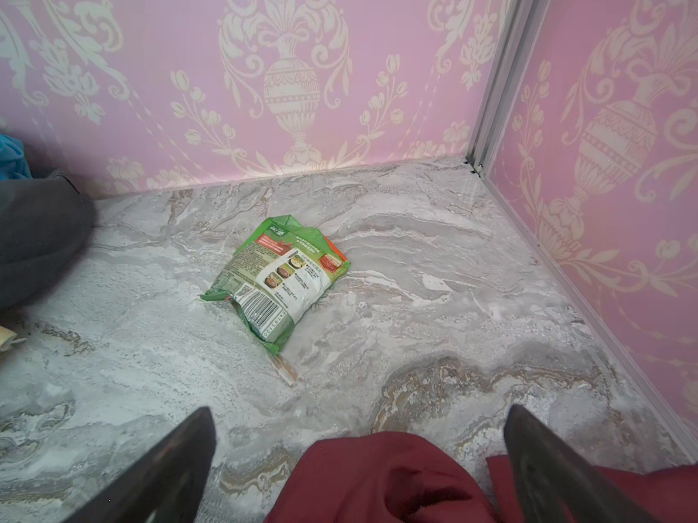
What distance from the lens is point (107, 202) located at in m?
0.46

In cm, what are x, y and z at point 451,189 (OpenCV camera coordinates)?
(16.0, -10.6, 45.3)

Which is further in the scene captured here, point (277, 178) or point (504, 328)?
point (277, 178)

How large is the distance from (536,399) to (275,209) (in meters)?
0.38

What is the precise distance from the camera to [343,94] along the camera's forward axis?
0.44m

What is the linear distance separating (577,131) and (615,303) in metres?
0.20

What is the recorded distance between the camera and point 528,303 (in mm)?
322

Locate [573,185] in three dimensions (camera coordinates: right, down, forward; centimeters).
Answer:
(29.2, -9.3, 37.1)

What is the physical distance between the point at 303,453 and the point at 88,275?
0.33 meters

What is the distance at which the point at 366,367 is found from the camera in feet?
0.93

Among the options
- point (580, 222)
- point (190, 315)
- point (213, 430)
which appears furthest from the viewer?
point (580, 222)

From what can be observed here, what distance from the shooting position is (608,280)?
34.2 centimetres

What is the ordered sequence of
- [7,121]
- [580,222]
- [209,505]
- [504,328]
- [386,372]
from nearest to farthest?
[209,505]
[386,372]
[504,328]
[580,222]
[7,121]

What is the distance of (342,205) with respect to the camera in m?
0.44

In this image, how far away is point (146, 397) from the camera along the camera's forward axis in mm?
274

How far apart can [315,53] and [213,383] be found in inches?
15.71

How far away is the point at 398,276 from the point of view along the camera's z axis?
0.35m

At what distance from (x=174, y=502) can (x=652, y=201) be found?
420 mm

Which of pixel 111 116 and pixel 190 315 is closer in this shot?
pixel 190 315

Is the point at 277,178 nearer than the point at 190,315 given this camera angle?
No

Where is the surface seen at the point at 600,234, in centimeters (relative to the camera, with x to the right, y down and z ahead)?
(30.2, -3.1, 34.5)

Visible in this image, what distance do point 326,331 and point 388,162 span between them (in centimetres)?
34.3

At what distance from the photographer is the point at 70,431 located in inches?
10.21
